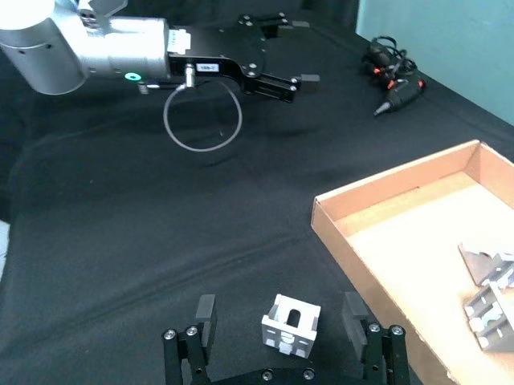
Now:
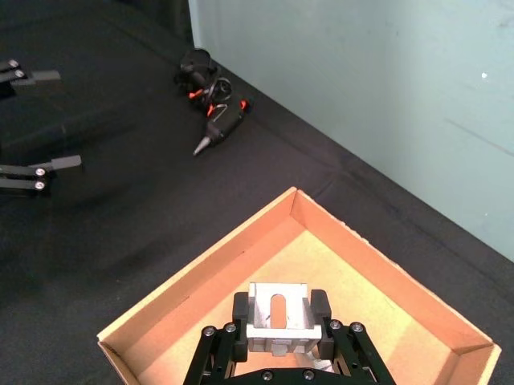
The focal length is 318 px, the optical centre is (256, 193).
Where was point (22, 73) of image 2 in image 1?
[286, 20]
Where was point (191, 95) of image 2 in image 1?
[376, 70]
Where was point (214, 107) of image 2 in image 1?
[395, 81]
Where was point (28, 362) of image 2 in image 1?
[252, 215]
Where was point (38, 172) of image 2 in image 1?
[292, 80]
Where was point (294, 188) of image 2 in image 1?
[476, 141]
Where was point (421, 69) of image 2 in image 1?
out of view
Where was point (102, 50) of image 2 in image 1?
[296, 39]
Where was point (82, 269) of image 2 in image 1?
[286, 172]
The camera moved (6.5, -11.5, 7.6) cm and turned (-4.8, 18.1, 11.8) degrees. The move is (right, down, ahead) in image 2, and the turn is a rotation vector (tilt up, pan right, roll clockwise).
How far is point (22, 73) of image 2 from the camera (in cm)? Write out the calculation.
Match in image 1: (286, 20)
Lens distortion: small
Corrected for the turn = (286, 20) rotated by (4.8, -18.1, -11.8) degrees = (141, -16)
Shift in x = 141 - 22 = 119 px
Pixels from centre = 141 - 256 = -115 px
Depth = (focal length * move right - pixels from centre * move ahead) / shift = (318 * 6.5 - (-115) * 7.6) / 119 = (2067 - (-874)) / 119 = 2941 / 119 = 24.7 cm
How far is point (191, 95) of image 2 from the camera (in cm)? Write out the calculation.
Match in image 1: (376, 70)
Lens distortion: small
Corrected for the turn = (376, 70) rotated by (4.8, -18.1, -11.8) degrees = (244, 34)
Shift in y = 34 - 95 = -61 px
Pixels from centre = 34 - 193 = -159 px
Depth = (focal length * move down - pixels from centre * move ahead) / shift = (318 * (-11.5) - (-159) * 7.6) / (-61) = (-3657 - (-1208.4)) / (-61) = -2448.6 / (-61) = 40.1 cm
